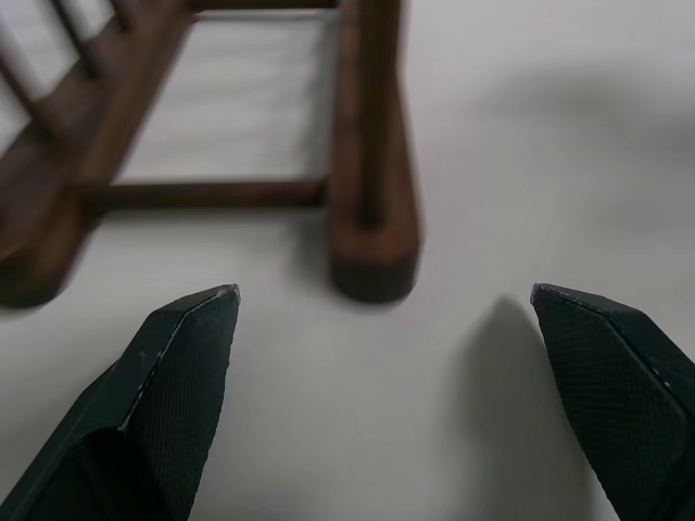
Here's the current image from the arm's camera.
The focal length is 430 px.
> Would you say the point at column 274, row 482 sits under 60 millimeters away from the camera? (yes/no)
No
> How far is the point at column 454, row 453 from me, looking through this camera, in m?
0.087 meters
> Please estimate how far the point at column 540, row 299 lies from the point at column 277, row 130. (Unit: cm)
10.7 centimeters
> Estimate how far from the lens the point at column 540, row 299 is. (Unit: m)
0.099 meters
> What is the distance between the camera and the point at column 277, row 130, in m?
0.157 meters
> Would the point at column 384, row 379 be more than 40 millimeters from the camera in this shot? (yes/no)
Yes
